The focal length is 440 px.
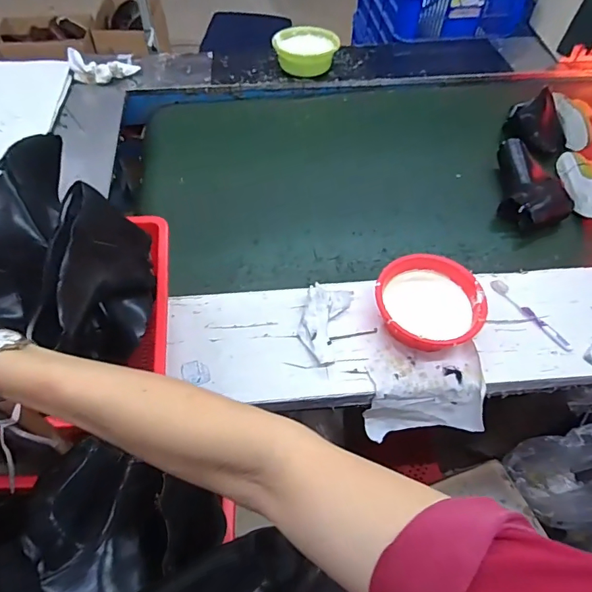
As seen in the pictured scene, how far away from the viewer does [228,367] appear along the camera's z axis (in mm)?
777

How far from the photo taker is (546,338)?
0.84 meters

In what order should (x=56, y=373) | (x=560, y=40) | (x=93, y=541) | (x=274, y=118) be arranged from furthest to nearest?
1. (x=560, y=40)
2. (x=274, y=118)
3. (x=93, y=541)
4. (x=56, y=373)

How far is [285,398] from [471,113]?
1.04 m

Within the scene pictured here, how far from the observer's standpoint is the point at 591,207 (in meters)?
1.04

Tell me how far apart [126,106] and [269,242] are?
0.66m

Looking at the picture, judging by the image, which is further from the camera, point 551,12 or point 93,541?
point 551,12

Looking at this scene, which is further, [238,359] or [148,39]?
[148,39]

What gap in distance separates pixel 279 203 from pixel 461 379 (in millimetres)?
581

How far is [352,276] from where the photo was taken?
963 millimetres

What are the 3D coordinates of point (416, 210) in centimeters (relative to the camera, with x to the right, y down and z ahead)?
(29.2, -20.4, 109.9)

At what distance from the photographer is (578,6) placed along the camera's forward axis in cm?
134.9

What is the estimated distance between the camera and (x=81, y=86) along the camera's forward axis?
51.62 inches

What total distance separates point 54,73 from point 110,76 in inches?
5.86

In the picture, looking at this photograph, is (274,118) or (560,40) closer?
(274,118)

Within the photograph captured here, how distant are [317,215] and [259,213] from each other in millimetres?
139

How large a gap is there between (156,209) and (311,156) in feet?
1.40

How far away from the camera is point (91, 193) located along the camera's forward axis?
575 mm

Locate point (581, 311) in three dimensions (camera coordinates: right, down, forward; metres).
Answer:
(0.562, 0.032, 0.885)

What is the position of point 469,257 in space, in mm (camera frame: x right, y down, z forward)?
(382, -83, 993)

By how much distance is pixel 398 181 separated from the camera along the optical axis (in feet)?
3.88

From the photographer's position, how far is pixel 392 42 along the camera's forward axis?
1.59m

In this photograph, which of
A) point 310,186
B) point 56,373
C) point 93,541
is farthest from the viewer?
point 310,186
